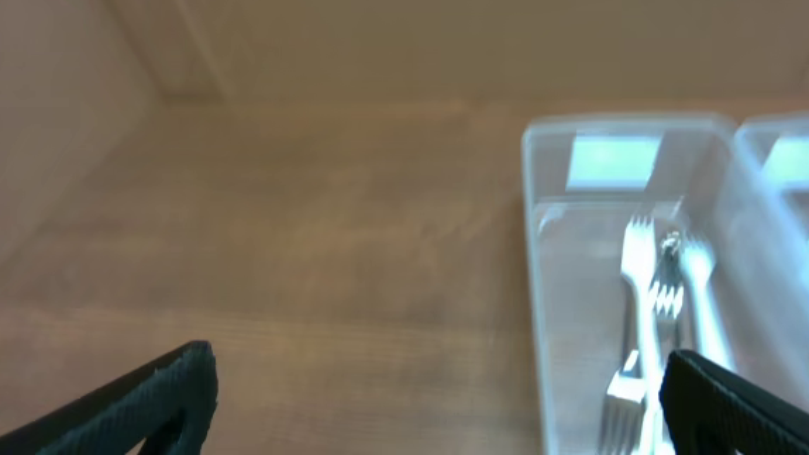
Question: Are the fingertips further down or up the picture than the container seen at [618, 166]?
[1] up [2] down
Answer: [2]

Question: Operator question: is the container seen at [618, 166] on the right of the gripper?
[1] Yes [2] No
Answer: [1]

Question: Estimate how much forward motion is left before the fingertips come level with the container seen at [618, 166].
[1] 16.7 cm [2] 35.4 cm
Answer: [2]

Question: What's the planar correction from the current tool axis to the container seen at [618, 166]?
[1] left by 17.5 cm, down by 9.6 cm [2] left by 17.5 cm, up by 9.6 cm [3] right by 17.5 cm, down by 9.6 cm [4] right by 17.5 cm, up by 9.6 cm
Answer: [3]

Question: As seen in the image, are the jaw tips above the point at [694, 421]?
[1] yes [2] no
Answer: [1]

